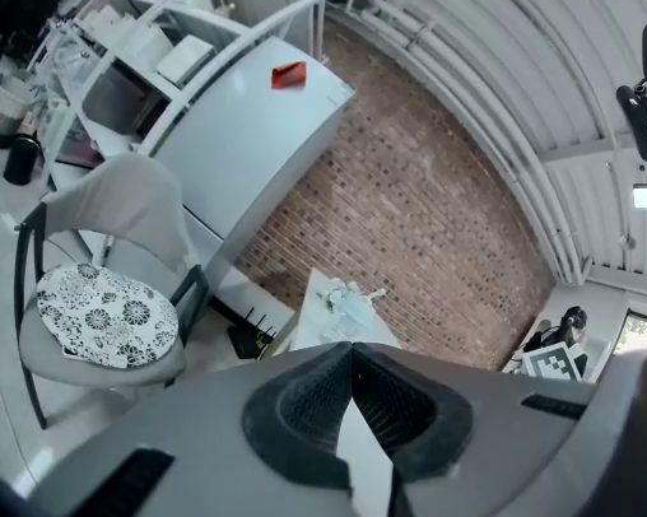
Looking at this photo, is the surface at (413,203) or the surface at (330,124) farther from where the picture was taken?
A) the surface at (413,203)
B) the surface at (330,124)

A

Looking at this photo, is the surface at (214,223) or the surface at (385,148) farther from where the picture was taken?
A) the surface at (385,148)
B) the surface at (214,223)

A

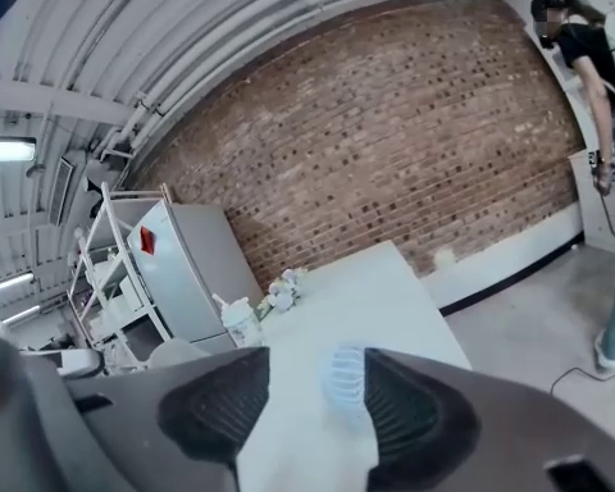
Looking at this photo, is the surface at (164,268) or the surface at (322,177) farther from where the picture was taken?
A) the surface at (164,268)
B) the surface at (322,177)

B

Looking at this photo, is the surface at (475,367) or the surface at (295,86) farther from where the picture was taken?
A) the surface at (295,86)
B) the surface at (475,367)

A

